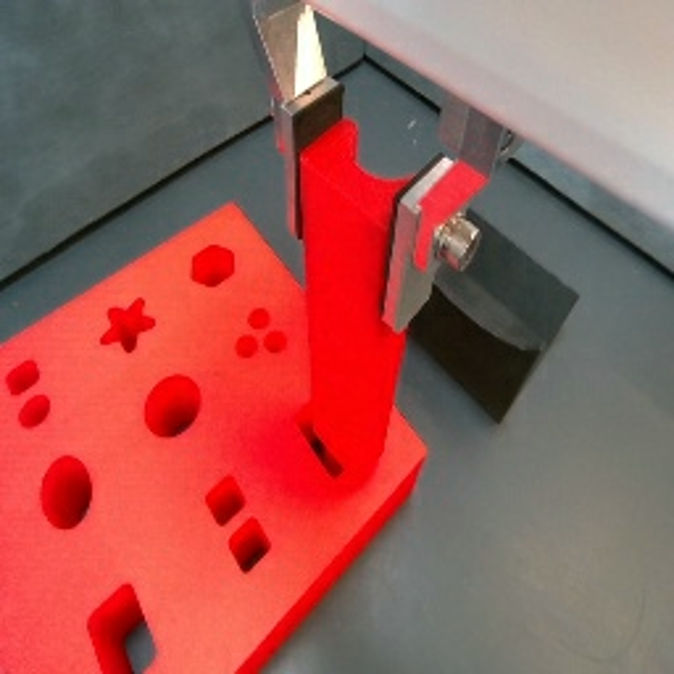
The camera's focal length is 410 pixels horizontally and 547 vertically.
Q1. What's the z-distance of pixel 414,459 from the camera (centimetres)? Format: JSON
A1. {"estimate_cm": 25.3}

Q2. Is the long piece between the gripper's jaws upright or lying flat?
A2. Roughly upright

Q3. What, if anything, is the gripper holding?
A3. A red block with a curved notch

Q4. Give me the range from the camera to pixel 243,651. Use centimetres. Format: JSON
A4. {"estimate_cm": 20.3}

Q5. I'm trying to tell which is farther from the camera, pixel 135,132 or the red board near 159,504. Format: JSON
A5. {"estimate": "pixel 135,132"}

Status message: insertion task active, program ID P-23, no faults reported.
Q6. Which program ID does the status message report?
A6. The status message reports program ID P-23.

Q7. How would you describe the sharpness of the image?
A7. The image is somewhat soft and low in resolution, although the main shapes remain clear.

Q8. Ranking pixel 333,32 and pixel 359,596 by distance from the camera, which comes out farther? Format: JSON
A8. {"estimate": "pixel 333,32"}

